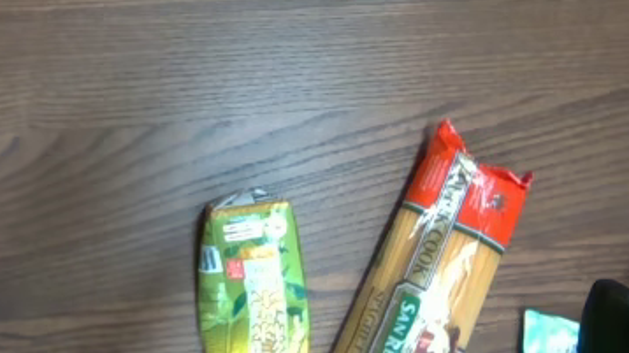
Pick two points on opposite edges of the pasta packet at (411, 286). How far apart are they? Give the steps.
Actual span ≈ 7.8 cm
Endpoints: (370, 269), (477, 315)
Span in the image = sqrt((477 - 370)^2 + (315 - 269)^2) = 116 px
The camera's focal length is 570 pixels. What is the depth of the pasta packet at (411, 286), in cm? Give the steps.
Distance from the camera = focal length * actual span / span in the image = 570 * 7.8 / 116 = 38.3 cm
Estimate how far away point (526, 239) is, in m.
0.448
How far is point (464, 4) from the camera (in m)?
0.468
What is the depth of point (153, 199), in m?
0.404
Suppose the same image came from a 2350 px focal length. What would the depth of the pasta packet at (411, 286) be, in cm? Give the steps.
Distance from the camera = focal length * actual span / span in the image = 2350 * 7.8 / 116 = 158.0 cm
